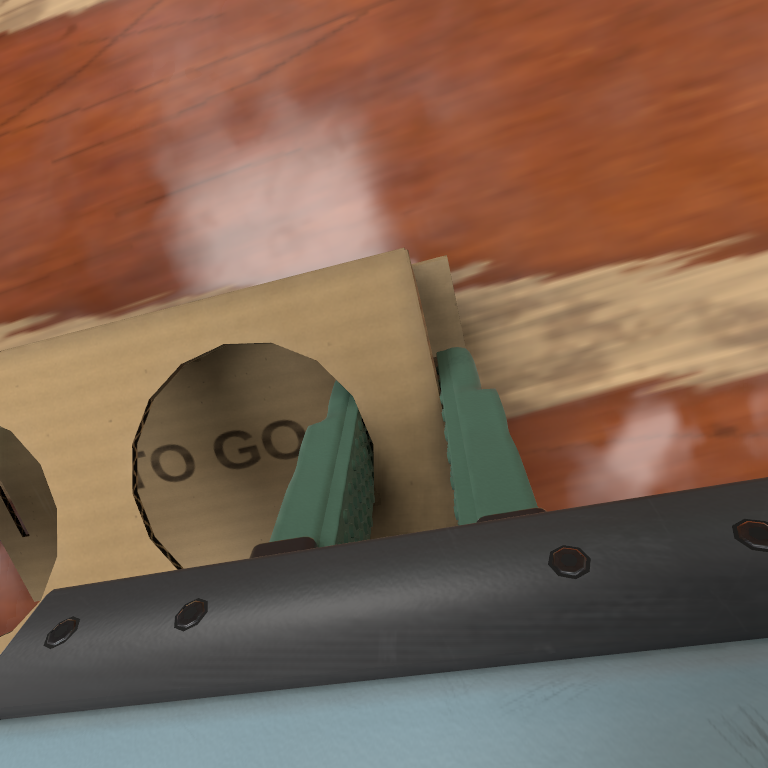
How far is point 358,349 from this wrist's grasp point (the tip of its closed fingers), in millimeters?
32

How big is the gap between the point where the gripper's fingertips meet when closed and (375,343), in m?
0.031

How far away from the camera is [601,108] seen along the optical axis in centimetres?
20.5

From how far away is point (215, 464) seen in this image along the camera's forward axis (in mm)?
206

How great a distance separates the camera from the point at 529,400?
207mm

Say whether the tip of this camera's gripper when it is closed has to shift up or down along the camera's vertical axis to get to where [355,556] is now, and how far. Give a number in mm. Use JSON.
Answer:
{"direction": "down", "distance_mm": 24}

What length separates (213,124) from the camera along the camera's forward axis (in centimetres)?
23.0

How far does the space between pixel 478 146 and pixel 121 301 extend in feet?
0.628

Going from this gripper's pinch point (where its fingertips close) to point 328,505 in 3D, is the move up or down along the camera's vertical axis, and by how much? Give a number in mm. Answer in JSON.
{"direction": "down", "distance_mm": 25}

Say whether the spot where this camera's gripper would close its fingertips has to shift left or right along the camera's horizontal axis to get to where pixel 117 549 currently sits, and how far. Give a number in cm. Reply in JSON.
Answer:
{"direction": "left", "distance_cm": 8.6}

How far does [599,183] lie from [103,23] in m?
0.264

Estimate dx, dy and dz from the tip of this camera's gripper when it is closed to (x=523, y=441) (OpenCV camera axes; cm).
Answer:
(5.5, 2.5, 5.4)

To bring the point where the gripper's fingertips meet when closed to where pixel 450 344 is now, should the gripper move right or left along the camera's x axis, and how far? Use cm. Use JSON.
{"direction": "right", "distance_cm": 1.9}

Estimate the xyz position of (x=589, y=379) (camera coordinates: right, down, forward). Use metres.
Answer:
(0.091, -0.002, 0.203)

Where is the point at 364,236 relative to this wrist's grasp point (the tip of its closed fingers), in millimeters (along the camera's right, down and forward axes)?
(-17, -70, 66)

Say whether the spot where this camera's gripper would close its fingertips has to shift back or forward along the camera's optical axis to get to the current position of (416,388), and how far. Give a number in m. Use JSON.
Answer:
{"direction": "back", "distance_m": 0.028}

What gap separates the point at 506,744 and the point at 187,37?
304 millimetres

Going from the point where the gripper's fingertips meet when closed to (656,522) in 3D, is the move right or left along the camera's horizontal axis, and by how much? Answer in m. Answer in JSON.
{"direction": "right", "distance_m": 0.026}

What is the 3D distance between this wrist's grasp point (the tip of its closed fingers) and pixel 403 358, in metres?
0.029

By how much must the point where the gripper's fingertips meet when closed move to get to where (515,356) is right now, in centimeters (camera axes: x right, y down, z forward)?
(5.2, -1.3, 5.5)
